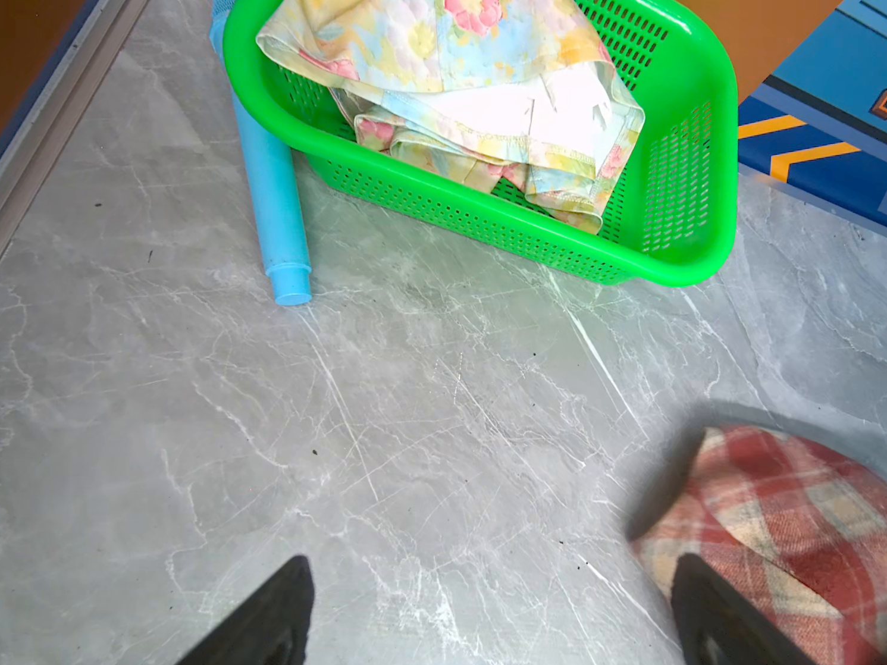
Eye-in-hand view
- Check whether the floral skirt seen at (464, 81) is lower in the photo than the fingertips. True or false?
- false
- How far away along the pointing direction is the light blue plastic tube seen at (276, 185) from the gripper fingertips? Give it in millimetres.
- 252 mm
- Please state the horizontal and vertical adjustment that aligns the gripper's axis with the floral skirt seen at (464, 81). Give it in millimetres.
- left: 21 mm, then up: 125 mm
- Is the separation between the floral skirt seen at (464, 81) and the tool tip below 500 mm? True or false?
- true
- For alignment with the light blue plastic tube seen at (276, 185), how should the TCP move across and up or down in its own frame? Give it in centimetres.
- left: 15.7 cm, then up: 5.7 cm
